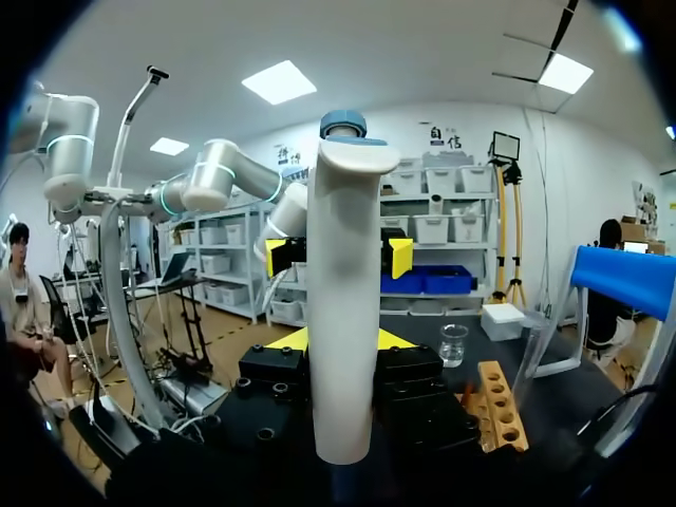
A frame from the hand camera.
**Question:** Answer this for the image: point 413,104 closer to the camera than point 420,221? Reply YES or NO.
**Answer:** NO.

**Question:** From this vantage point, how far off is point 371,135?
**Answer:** Approximately 7.9 ft.

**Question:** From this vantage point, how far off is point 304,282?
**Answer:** Approximately 7.3 ft.

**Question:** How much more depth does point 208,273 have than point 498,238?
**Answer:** Approximately 4.0 ft.

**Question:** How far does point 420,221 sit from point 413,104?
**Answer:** Approximately 5.3 ft.

